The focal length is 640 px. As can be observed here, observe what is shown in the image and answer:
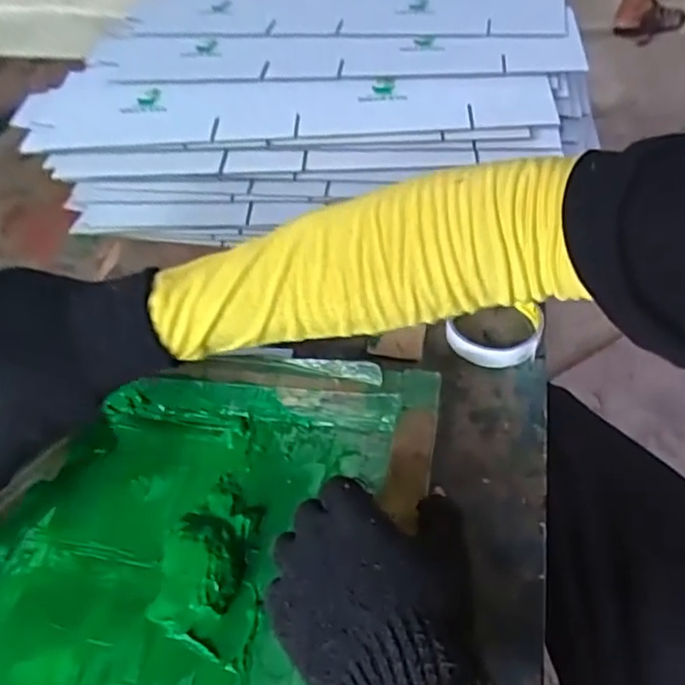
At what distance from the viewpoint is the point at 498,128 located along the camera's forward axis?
1.763 feet

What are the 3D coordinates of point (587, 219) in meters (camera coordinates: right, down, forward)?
(0.118, -0.058, 0.304)

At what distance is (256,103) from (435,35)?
0.641 feet

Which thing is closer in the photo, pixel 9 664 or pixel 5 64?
pixel 9 664

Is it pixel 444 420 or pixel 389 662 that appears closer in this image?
pixel 389 662

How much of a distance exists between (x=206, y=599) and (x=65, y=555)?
11.4 centimetres

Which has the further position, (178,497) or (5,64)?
(5,64)

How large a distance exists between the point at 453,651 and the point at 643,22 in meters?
2.570

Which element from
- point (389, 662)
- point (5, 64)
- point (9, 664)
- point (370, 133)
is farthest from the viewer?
point (5, 64)

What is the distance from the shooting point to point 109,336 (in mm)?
361

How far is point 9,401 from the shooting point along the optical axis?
36.3cm

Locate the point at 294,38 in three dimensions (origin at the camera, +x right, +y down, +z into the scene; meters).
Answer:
(-0.044, -0.291, 0.652)

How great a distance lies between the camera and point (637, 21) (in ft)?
7.505

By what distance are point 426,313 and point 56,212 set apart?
0.526 metres

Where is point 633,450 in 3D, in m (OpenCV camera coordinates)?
(0.263, 0.098, 0.550)

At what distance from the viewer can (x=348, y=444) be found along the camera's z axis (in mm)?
472

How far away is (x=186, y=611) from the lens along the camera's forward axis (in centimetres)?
38.4

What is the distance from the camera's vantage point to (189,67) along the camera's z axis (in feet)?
2.131

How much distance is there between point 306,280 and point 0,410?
0.598 ft

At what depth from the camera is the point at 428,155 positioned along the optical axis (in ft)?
1.813

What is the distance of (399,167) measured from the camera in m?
0.558

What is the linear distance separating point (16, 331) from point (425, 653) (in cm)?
26.8

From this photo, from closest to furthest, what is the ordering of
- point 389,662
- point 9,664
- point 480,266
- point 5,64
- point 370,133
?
point 389,662 < point 480,266 < point 9,664 < point 370,133 < point 5,64
